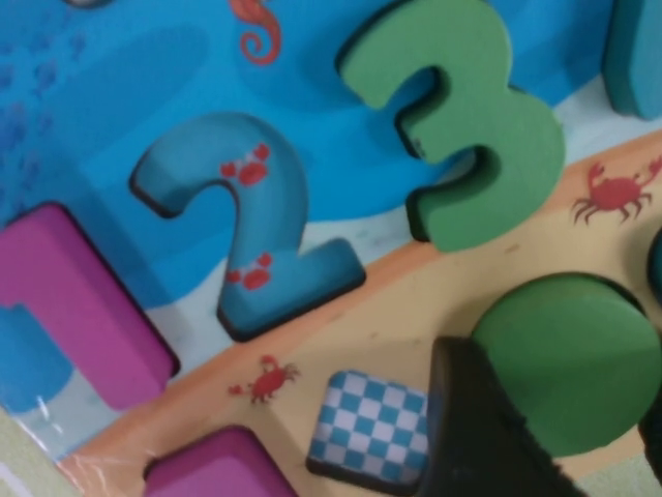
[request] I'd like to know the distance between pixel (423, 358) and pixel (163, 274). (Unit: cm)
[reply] 5.0cm.
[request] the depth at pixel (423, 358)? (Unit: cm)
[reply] 11.8cm.
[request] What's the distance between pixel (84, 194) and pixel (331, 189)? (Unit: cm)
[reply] 4.0cm.
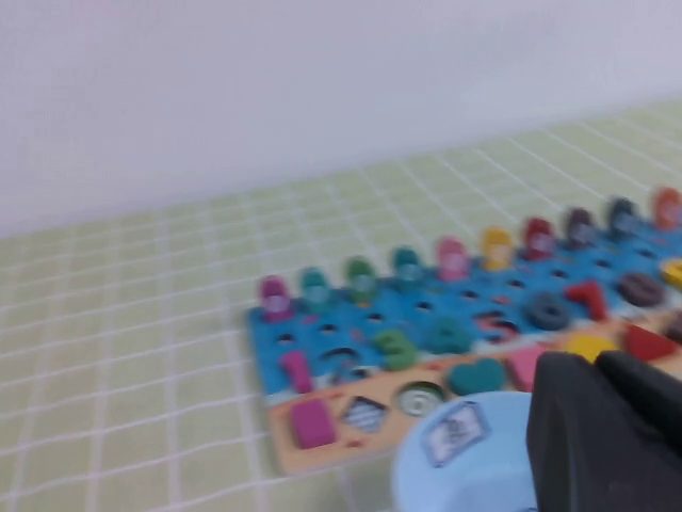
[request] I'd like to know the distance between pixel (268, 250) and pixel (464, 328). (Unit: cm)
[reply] 23.8cm.
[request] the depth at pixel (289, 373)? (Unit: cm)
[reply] 45.4cm.
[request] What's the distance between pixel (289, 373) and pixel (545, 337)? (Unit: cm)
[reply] 18.4cm.
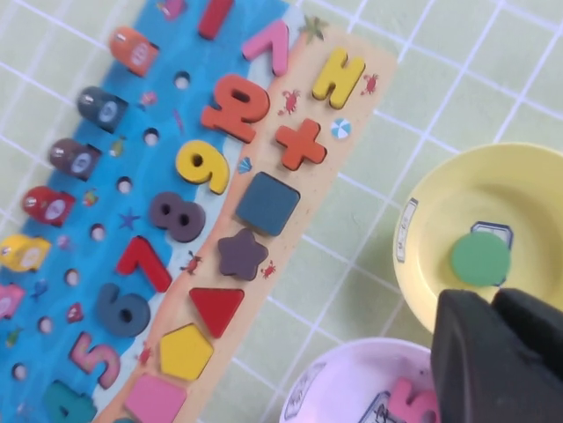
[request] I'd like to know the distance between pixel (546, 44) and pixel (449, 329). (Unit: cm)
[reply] 31.4cm.
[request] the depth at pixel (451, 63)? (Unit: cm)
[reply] 36.6cm.
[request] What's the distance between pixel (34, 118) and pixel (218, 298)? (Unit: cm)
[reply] 21.0cm.
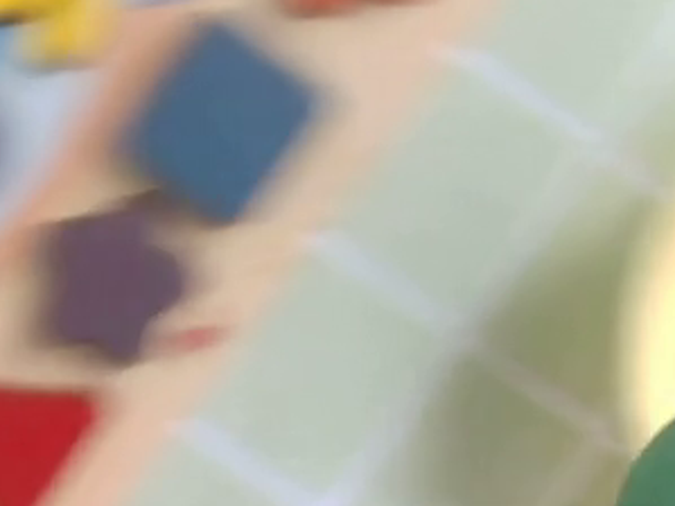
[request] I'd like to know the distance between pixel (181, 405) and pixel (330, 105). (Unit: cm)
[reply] 7.6cm.
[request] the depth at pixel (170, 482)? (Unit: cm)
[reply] 30.6cm.
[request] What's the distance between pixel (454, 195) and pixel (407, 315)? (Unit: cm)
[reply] 2.9cm.
